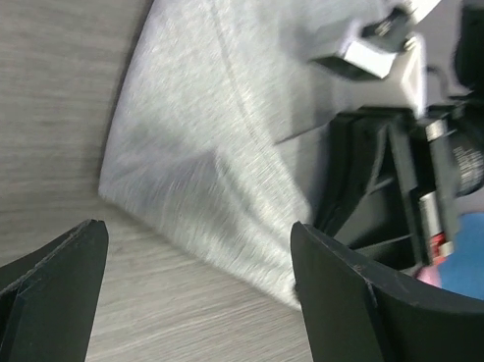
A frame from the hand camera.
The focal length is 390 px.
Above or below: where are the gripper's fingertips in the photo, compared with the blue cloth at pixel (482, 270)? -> above
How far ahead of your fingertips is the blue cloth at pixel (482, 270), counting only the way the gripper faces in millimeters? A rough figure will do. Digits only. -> 96
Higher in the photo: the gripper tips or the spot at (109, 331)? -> the gripper tips
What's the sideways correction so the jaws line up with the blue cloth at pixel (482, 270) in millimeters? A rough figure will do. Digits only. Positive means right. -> 282
